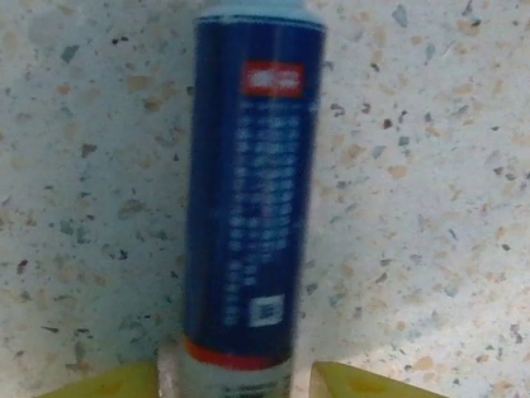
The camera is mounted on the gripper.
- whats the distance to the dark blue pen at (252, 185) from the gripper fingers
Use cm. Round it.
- Around 4cm
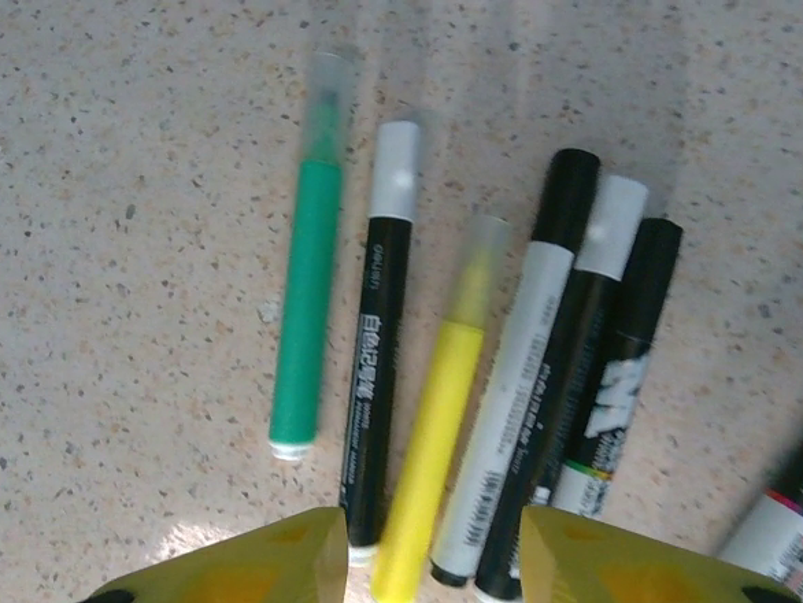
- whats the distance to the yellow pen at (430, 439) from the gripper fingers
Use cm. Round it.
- Around 8cm
